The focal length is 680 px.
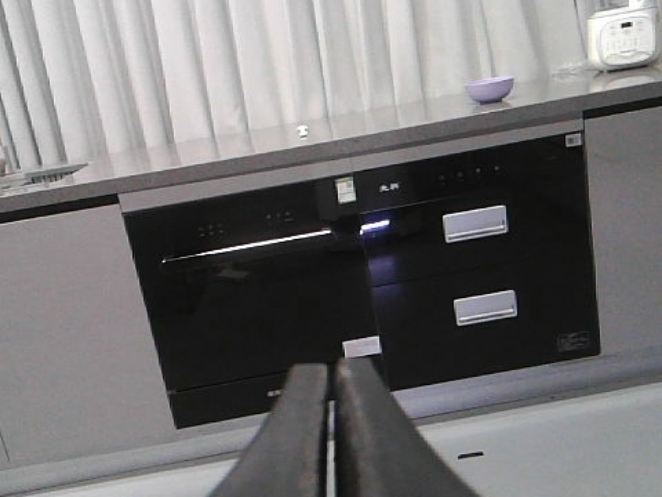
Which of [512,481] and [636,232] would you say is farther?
[636,232]

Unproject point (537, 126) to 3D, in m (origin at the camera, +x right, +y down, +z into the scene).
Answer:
(0.512, -0.304, 1.700)

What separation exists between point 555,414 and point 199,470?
978 mm

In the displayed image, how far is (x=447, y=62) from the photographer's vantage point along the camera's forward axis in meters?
2.309

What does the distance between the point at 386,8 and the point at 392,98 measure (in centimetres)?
29.3

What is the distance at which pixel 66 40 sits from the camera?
224.9 cm

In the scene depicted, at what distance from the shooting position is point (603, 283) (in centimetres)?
182.1

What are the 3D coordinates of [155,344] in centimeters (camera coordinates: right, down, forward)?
(-46.3, 25.3, 180.6)

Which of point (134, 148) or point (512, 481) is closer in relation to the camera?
point (512, 481)

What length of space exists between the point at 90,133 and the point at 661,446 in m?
1.951

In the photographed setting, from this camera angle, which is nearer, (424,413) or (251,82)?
(424,413)

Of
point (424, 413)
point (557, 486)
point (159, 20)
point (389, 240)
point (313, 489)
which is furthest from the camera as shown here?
point (159, 20)

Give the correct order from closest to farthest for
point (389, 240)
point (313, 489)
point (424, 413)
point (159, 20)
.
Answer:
point (313, 489) < point (389, 240) < point (424, 413) < point (159, 20)

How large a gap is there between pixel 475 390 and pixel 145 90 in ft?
4.718

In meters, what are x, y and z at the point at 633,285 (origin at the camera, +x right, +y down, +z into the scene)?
(0.803, 0.097, 1.833)

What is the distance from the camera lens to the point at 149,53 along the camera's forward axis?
2.284 m

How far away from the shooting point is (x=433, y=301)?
182.3cm

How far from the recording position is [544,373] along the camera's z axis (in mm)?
1892

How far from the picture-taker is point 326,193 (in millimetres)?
1708

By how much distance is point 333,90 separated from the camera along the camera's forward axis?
2316 mm

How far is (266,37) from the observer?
7.458ft

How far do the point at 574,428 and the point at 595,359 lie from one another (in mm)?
216

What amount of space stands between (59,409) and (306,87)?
126.0 centimetres
